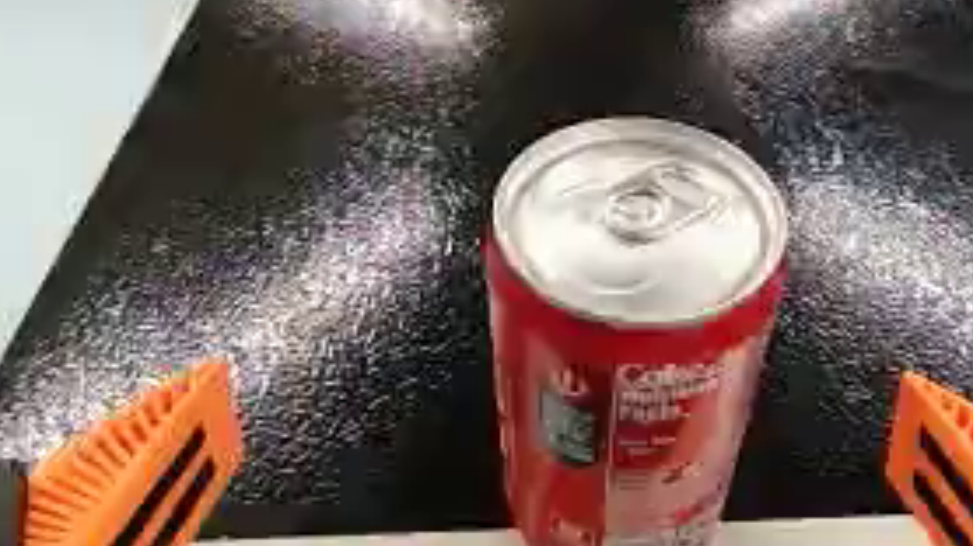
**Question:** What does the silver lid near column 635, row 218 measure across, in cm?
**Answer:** It's about 5.5cm across.

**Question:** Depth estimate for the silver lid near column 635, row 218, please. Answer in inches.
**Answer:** Depth: 6.3in.

